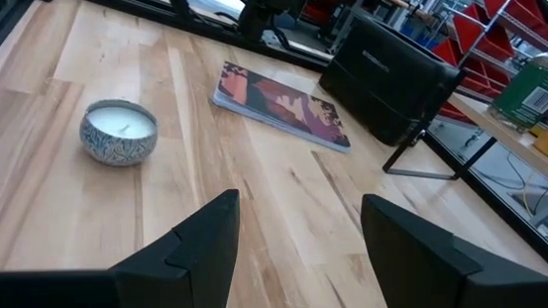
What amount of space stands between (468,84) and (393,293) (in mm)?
3512

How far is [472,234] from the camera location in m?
0.458

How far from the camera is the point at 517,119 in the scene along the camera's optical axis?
0.388 m

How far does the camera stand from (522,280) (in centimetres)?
5.2

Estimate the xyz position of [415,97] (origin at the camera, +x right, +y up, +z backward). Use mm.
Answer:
(241, 96, -542)

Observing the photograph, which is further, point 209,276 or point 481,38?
point 481,38

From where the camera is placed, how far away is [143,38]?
50.5 centimetres

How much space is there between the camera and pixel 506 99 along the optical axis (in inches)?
15.49

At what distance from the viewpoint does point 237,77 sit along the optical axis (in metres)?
0.519

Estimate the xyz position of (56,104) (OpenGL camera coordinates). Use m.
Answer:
(-0.210, 0.048, -0.307)

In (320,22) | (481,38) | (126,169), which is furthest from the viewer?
(320,22)

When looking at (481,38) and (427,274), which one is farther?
(481,38)

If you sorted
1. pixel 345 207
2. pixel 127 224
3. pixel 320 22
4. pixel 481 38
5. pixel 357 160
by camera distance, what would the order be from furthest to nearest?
1. pixel 320 22
2. pixel 481 38
3. pixel 357 160
4. pixel 345 207
5. pixel 127 224

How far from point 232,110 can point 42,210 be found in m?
0.263

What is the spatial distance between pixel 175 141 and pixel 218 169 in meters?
0.056

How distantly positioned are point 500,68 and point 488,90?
0.222 meters

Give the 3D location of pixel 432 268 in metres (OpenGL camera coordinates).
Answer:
(0.034, -0.024, -0.068)

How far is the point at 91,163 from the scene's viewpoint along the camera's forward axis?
0.885 feet

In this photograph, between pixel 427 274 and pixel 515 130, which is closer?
pixel 427 274

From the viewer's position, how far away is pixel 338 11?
4386mm

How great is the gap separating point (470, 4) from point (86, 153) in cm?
340.7

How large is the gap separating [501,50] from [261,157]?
131.11 inches

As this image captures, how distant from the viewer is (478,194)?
58.8cm
